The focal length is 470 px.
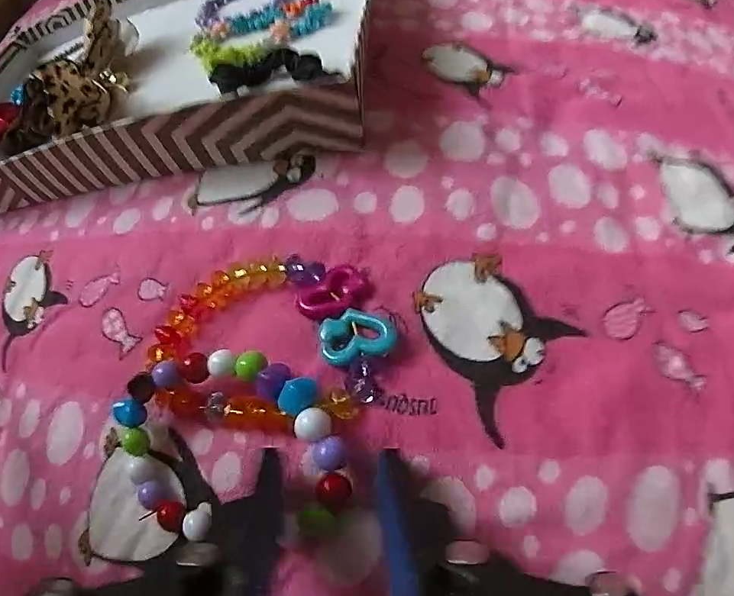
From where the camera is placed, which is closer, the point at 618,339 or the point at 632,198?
the point at 618,339

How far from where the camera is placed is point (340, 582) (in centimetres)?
10.7

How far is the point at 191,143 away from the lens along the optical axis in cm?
17.4

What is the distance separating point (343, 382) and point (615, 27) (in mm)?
263

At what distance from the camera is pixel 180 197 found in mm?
185

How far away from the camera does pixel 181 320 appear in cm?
15.0

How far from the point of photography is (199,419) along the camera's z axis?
136 mm

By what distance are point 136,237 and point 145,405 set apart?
0.076m

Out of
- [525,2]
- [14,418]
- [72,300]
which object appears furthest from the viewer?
[525,2]

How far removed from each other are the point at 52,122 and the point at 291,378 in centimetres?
22.0

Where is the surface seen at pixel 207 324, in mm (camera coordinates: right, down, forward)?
(-53, 9, 152)

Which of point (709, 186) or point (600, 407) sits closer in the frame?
point (600, 407)

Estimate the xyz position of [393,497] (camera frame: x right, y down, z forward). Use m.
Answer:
(0.006, 0.043, 0.096)

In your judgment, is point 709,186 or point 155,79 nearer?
point 709,186

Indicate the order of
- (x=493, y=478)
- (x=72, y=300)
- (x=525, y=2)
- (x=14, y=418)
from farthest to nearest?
(x=525, y=2)
(x=72, y=300)
(x=14, y=418)
(x=493, y=478)

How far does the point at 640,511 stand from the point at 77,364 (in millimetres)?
195

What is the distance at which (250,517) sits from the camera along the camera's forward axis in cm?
8.6

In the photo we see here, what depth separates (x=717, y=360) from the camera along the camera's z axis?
123mm

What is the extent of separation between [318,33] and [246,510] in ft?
0.802

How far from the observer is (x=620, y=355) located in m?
0.129

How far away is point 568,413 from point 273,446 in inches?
3.37

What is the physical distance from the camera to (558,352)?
0.132 m

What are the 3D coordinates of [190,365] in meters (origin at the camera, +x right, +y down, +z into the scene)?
(-0.052, 0.019, 0.132)
